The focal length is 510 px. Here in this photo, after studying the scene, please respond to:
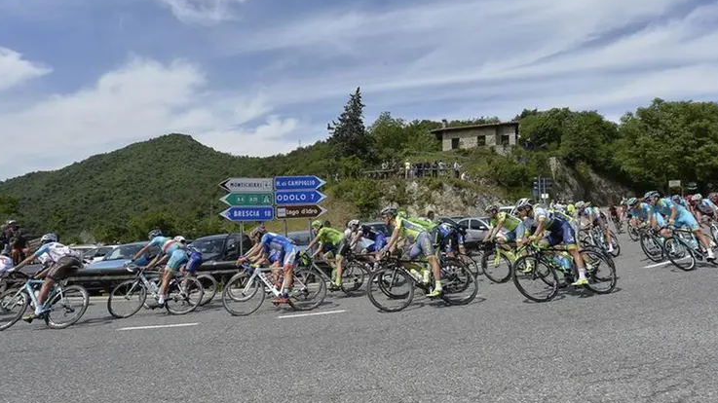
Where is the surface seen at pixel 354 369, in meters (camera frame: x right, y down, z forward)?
(-0.05, 1.85, 5.61)

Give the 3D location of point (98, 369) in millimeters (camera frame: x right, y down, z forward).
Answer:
(-3220, 2080, 6346)

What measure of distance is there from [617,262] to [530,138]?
5548 centimetres

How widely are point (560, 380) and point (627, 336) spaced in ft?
6.49

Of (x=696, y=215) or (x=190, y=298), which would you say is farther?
(x=696, y=215)

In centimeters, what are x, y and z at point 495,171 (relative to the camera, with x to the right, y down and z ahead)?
(1235, -270, 4590)

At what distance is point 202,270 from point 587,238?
1104cm

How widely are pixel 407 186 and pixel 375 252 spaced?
31.8m

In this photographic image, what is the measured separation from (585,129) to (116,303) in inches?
2473

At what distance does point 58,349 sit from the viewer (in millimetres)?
7620

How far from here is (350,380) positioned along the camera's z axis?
523 cm

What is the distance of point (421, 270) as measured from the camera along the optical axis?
934 centimetres

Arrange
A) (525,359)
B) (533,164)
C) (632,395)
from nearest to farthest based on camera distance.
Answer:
(632,395), (525,359), (533,164)

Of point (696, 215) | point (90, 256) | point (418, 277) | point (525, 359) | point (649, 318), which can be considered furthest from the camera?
point (90, 256)

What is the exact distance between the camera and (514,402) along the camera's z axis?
4.34 m

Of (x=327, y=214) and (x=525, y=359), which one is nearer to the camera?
(x=525, y=359)

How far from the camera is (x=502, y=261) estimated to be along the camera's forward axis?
12.0 meters

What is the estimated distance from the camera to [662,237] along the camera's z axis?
11.5 meters

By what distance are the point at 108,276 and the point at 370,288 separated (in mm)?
8163

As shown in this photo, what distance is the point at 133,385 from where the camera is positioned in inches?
217

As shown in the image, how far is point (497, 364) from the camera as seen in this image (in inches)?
213

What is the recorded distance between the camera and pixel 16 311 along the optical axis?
387 inches
